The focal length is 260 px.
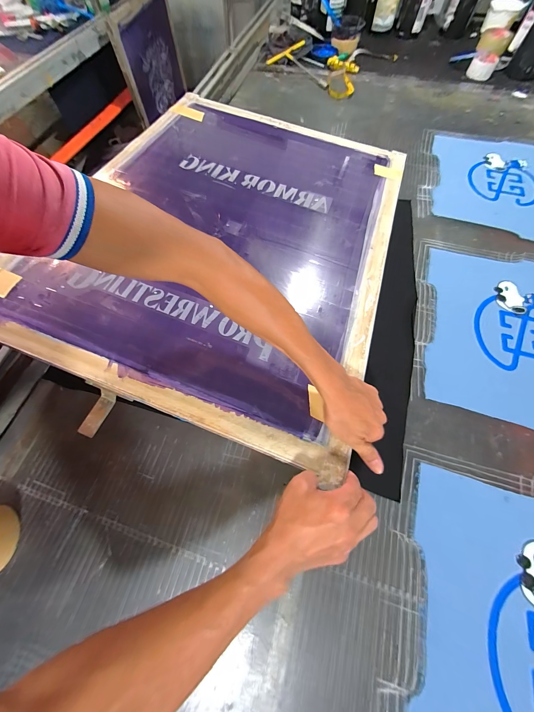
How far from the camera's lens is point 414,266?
59.9 centimetres

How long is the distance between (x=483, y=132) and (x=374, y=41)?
0.64 metres

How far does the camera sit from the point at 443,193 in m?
0.67

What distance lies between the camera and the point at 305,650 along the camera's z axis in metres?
0.37

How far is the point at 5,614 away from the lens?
1.242 ft

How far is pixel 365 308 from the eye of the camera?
484 mm

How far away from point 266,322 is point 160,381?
0.20 m

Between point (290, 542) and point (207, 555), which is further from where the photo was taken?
point (207, 555)

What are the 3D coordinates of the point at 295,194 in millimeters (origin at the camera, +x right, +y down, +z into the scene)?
(68, -395, 591)

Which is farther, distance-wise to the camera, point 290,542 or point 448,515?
point 448,515

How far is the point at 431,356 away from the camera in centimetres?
52.0

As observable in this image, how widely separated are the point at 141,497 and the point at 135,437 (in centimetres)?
9.4

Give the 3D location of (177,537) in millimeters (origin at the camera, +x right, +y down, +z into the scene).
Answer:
(-138, 270, 415)

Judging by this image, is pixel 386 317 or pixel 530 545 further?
pixel 386 317

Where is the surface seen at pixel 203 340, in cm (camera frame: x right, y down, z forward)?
(-10.8, -3.1, 43.0)

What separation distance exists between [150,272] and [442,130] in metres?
1.05

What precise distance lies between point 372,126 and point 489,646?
116.1cm

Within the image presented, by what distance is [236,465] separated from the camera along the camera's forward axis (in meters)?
0.45

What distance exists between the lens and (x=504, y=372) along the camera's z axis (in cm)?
50.4

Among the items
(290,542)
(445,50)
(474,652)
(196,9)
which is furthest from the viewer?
(196,9)

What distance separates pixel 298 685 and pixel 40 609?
0.36 m

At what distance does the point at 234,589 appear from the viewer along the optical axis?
269 mm

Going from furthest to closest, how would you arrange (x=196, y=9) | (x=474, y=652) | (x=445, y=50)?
1. (x=196, y=9)
2. (x=445, y=50)
3. (x=474, y=652)
